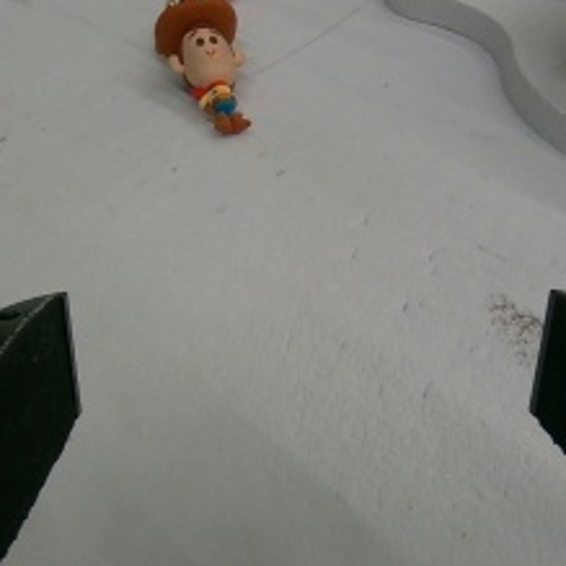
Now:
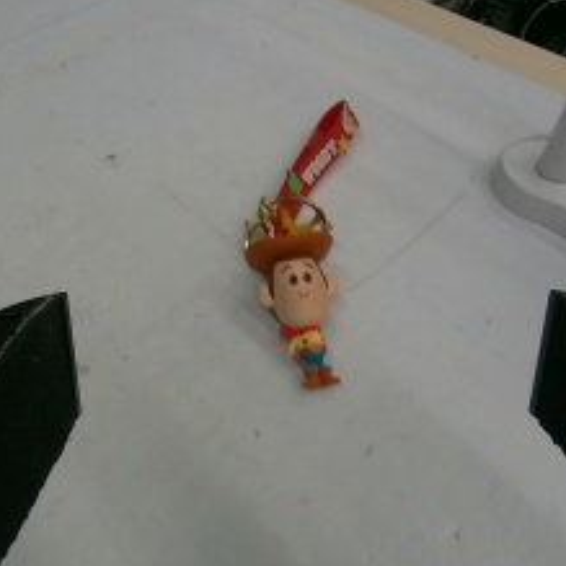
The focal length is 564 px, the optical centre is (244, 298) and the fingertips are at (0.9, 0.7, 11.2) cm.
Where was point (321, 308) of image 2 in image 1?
[230, 70]
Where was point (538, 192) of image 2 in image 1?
out of view
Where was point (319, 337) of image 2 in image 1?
[228, 90]
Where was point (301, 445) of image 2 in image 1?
[216, 172]
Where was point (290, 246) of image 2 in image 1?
[197, 14]
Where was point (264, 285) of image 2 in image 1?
[175, 59]
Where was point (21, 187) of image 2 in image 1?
out of view
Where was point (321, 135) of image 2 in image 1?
out of view
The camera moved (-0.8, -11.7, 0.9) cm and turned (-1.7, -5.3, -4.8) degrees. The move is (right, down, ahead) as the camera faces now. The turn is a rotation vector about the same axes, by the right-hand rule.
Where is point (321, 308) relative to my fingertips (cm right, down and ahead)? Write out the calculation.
Same point in image 1: (230, 70)
Lens distortion: small
With the camera's turn undone = (230, 70) rotated by (1.7, 5.3, 4.8) degrees = (303, 51)
Parallax in y = 51 - 308 = -257 px
Pixels from centre = 51 - 298 = -247 px
Depth = (focal length * move down - pixels from centre * move ahead) / parallax = (564 * (-11.7) - (-247) * 0.9) / (-257) = (-6598.8 - (-222.3)) / (-257) = -6376.5 / (-257) = 24.8 cm
Right of the camera = (x - centre x) * depth / focal length = (321 - 244) * 24.8 / 564 = 3.4 cm
Down from the camera = (y - centre y) * depth / focal length = (308 - 298) * 24.8 / 564 = 0.4 cm
Offset = (right, down, depth) - fingertips = (3.4, 0.4, 24.8) - (0.9, 0.7, 11.2) = (2.5, -0.3, 13.6) cm
Between the fingers? no
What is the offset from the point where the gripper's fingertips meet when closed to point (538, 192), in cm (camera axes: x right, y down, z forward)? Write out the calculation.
Same point in image 1: out of view, so can't triangulate
Depth ~ 29.0 cm
Right of the camera = (x - centre x) * depth / focal length = (538 - 244) * 29.0 / 564 = 15.1 cm
Down from the camera = (y - centre y) * depth / focal length = (192 - 298) * 29.0 / 564 = -5.5 cm
Offset = (right, down, depth) - fingertips = (15.1, -5.5, 29.0) - (0.9, 0.7, 11.2) = (14.2, -6.2, 17.8) cm
Between the fingers? no
